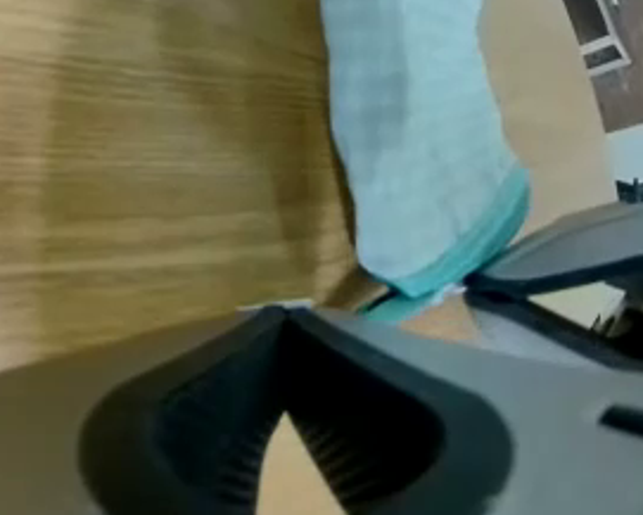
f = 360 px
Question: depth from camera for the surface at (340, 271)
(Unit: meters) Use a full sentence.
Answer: Looking through the camera, the surface at (340, 271) is about 0.135 meters away.

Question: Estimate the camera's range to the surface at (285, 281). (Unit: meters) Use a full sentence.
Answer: From the viewpoint of this photo, the surface at (285, 281) is 0.121 meters away.

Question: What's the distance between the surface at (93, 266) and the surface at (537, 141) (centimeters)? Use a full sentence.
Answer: The actual distance between the surface at (93, 266) and the surface at (537, 141) is close to 31.7 centimeters.

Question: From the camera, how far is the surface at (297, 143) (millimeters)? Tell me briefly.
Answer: The surface at (297, 143) is at a depth of 121 millimeters.

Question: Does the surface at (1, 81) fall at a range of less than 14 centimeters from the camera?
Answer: yes

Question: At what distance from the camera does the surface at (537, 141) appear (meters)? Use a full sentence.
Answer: The camera sees the surface at (537, 141) at a depth of 0.268 meters.

